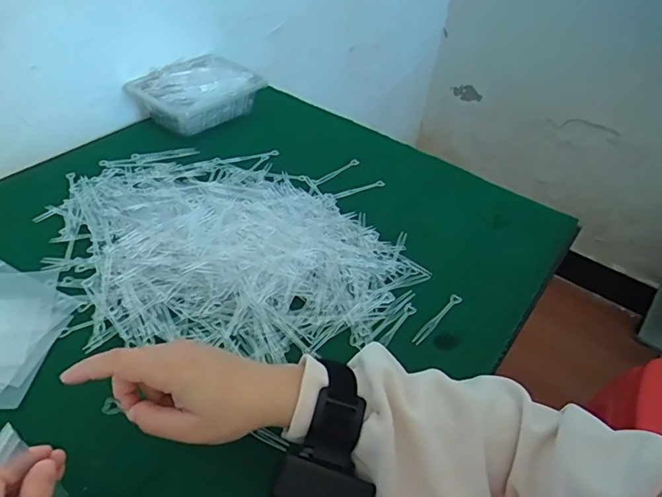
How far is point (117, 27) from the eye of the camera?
70.0cm

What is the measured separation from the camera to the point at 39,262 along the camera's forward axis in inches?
20.69

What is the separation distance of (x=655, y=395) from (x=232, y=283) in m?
0.785

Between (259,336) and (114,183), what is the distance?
11.93 inches

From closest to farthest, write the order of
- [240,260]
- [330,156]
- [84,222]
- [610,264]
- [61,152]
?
[240,260] < [84,222] < [61,152] < [330,156] < [610,264]

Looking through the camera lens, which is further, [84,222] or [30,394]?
[84,222]

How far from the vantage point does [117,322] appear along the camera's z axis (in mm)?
475

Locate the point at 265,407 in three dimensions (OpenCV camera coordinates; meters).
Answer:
(-0.046, 0.113, 0.354)

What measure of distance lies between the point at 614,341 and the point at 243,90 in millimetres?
1266

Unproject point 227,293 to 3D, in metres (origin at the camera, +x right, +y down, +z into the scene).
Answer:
(-0.104, 0.046, 0.503)

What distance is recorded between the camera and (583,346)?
4.710 ft

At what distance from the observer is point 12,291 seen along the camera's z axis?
0.492 m

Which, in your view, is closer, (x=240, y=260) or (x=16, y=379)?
(x=16, y=379)

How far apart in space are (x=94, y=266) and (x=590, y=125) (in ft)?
4.291

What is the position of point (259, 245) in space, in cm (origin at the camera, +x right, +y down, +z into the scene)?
(-7.5, -0.3, 53.0)

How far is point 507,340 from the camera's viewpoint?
0.507 meters

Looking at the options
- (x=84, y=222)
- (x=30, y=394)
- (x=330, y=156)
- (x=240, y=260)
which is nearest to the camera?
(x=30, y=394)

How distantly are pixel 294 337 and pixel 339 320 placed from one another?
5.0 centimetres

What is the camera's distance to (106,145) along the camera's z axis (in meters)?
0.700

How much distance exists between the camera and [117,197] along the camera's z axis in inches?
23.61

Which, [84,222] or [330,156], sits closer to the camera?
[84,222]

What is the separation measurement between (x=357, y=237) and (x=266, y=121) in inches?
14.87

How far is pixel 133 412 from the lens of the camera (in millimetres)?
357
